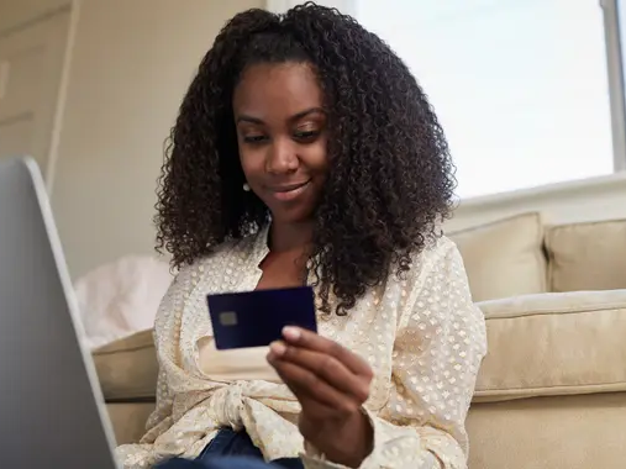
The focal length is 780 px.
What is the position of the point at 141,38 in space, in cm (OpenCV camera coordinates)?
(-60, -69, 273)

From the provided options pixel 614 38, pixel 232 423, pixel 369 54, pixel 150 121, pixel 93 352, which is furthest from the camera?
pixel 150 121

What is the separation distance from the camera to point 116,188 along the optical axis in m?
2.67

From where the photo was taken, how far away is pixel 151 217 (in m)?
2.53

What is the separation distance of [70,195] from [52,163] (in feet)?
0.52

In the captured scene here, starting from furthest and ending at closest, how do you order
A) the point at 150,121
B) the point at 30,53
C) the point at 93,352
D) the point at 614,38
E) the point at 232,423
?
the point at 30,53
the point at 150,121
the point at 614,38
the point at 93,352
the point at 232,423

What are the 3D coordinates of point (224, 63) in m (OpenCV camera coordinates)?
(-0.13, -0.26, 1.18)

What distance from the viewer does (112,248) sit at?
264 centimetres

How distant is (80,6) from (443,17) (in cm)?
149

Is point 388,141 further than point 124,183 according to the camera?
No

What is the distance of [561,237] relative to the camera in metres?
1.51

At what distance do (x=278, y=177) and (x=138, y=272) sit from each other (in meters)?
1.28

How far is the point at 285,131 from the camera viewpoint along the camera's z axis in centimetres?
101

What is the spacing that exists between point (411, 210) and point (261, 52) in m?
0.31

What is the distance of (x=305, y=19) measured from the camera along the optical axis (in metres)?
1.12

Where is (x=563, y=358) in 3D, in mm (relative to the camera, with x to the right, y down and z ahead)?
(317, 157, 982)

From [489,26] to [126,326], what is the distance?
1.26m

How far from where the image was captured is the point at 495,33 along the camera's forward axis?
2102 mm

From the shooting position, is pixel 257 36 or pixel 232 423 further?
pixel 257 36

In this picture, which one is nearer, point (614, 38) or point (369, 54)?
point (369, 54)

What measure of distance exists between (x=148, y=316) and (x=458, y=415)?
4.39 feet

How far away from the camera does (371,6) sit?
7.83 ft

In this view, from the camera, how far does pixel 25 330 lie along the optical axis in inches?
18.9
